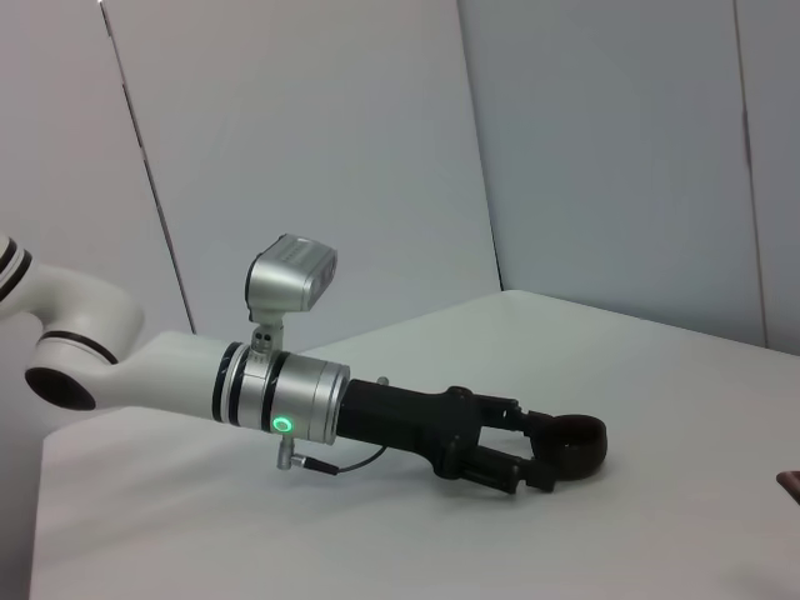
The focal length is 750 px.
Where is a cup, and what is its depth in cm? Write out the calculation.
Pixel: (569, 444)
Opposite edges: (531, 448), (606, 448)
Apparent size = 606 - 531 = 75 px
Actual size: about 5.1 cm
Depth = focal length * actual size / apparent size = 750 * 5.1 / 75 = 51.0 cm
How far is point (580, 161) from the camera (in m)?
0.83
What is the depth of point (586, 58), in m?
0.77
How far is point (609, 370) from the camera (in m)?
0.69
